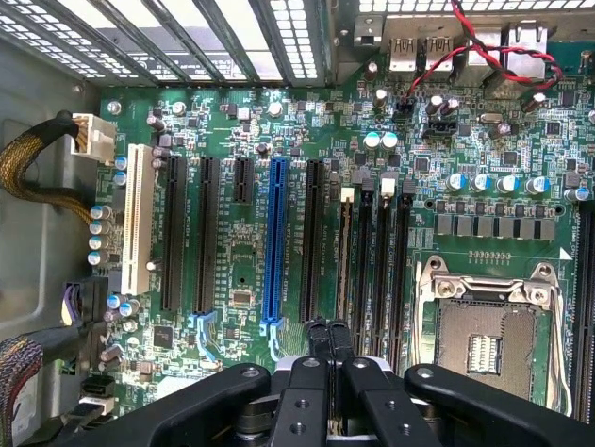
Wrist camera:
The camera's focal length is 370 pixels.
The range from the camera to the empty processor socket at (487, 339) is 20 cm.
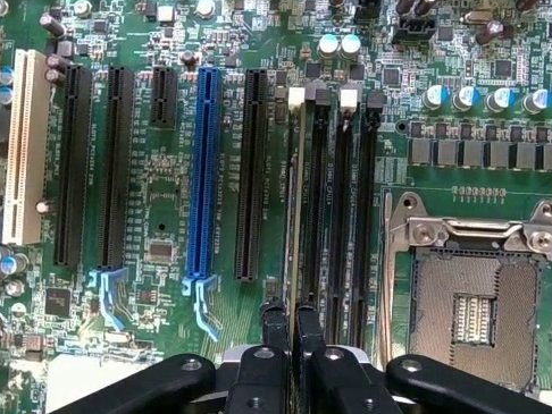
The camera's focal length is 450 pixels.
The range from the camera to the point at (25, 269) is 20 cm.
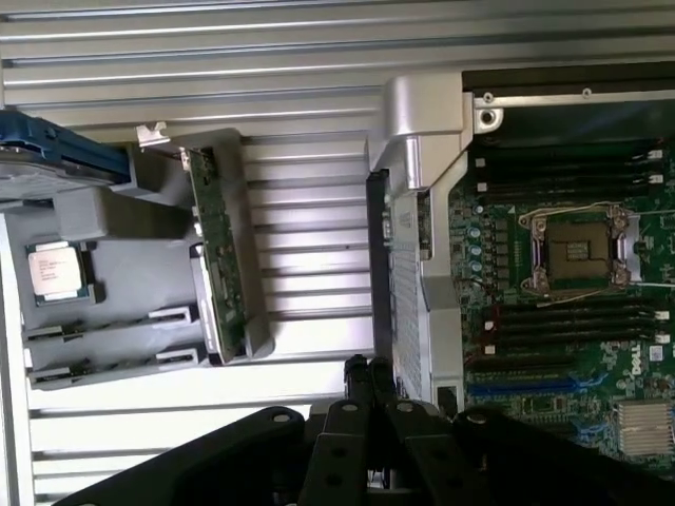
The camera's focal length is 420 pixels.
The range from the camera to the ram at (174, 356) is 35 cm.
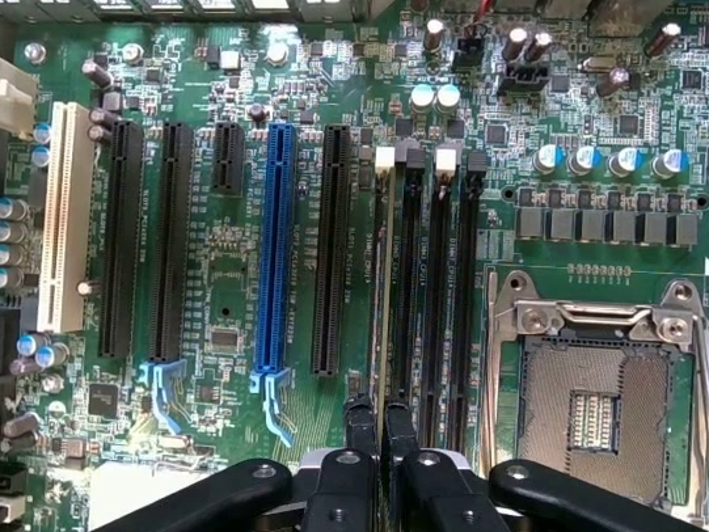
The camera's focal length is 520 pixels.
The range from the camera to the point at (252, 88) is 20 cm.
